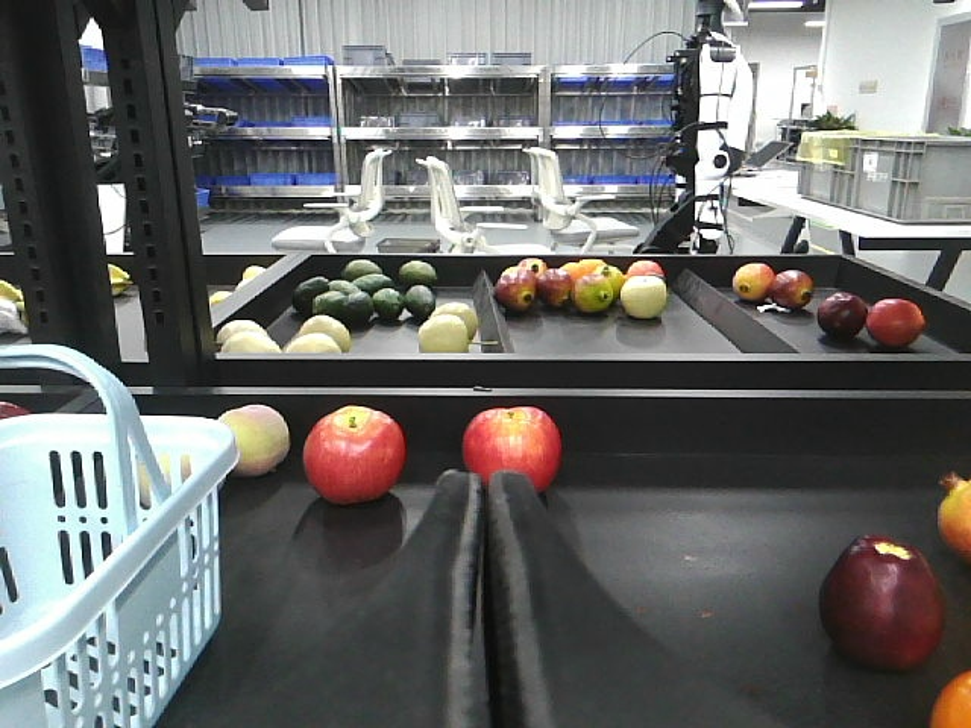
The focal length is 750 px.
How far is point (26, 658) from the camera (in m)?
0.319
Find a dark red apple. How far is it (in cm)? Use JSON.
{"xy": [883, 602], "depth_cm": 49.3}
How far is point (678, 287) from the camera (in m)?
1.601
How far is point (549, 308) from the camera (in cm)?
147.8
